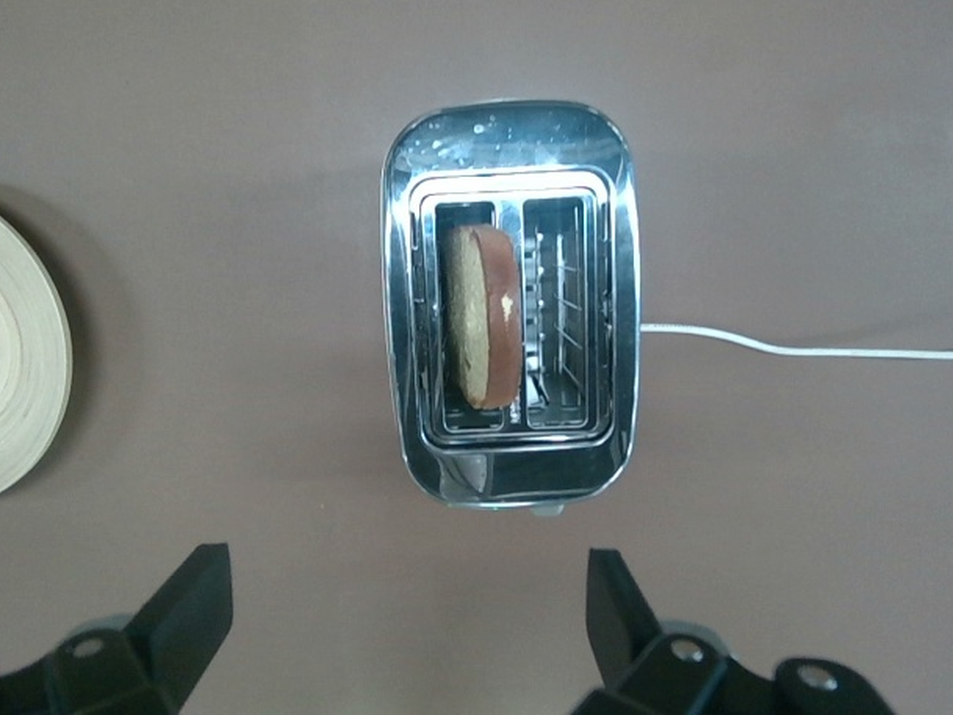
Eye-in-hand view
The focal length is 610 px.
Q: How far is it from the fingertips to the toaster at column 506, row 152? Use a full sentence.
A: The gap from the gripper tips to the toaster at column 506, row 152 is around 25.6 centimeters.
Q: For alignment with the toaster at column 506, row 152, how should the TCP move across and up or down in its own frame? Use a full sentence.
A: The in-plane displacement from the gripper axis to the toaster at column 506, row 152 amounts to 4.2 centimeters to the right and 14.7 centimeters up.
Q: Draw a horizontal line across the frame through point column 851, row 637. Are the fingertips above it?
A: Yes.
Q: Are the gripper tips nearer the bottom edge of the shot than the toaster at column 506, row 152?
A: Yes.
